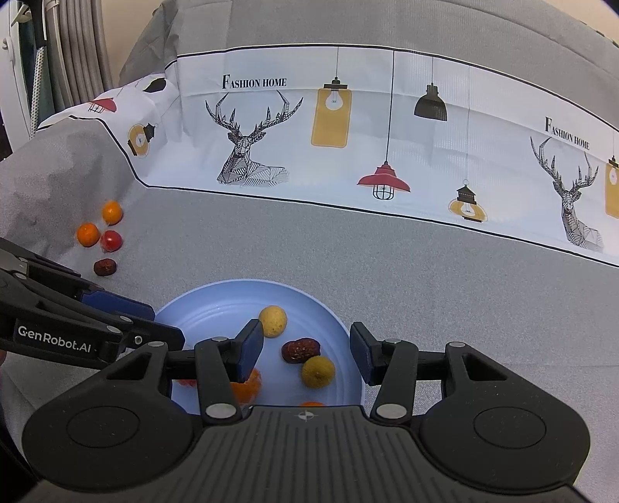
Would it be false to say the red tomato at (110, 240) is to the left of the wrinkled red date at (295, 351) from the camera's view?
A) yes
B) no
B)

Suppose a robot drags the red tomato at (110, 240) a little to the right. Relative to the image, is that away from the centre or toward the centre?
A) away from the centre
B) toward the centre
B)

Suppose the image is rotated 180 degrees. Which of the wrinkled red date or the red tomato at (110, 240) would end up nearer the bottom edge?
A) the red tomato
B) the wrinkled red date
A)

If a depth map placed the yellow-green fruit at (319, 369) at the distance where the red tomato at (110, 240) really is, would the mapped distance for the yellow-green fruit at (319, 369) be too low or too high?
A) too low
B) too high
B)

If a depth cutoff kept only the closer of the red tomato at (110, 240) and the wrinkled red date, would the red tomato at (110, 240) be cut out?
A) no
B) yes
B)

